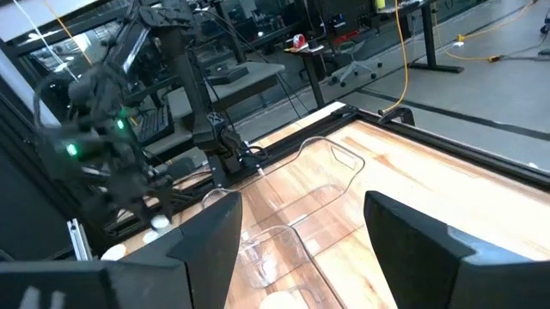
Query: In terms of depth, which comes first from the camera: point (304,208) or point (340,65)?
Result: point (304,208)
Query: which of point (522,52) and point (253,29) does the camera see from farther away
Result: point (253,29)
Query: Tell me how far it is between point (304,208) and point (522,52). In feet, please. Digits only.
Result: 11.4
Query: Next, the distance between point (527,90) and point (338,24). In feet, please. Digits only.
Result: 5.2
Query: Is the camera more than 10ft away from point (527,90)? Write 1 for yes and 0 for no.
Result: 0
